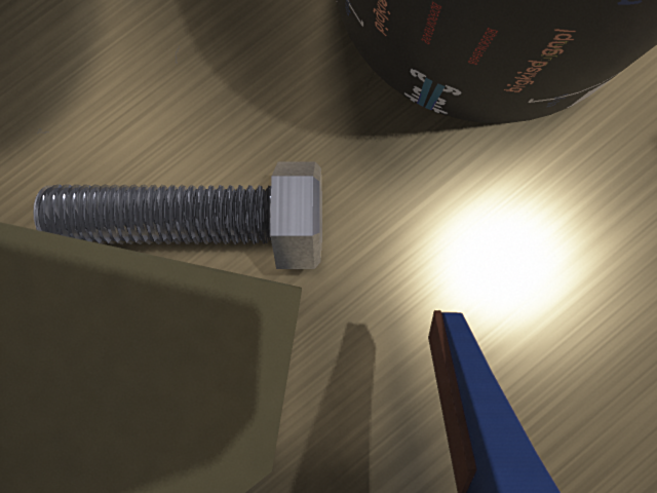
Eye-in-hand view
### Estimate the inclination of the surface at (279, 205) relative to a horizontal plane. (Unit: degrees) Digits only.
0

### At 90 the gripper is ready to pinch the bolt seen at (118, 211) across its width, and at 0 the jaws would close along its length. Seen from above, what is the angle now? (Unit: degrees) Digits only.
1

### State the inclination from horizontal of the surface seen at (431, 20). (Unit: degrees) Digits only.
89

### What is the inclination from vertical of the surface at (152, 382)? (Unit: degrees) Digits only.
14

